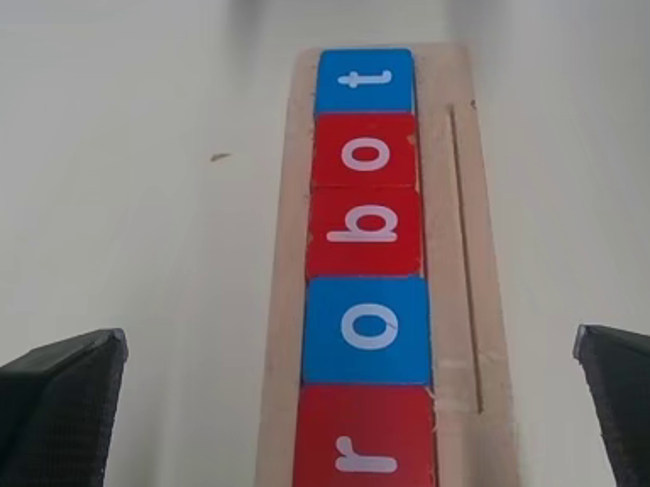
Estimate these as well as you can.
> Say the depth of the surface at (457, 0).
244 millimeters from the camera.
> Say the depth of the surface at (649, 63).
219 millimeters from the camera.
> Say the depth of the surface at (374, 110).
203 millimeters from the camera.
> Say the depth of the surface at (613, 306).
166 millimeters from the camera.
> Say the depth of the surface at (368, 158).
190 millimeters from the camera.
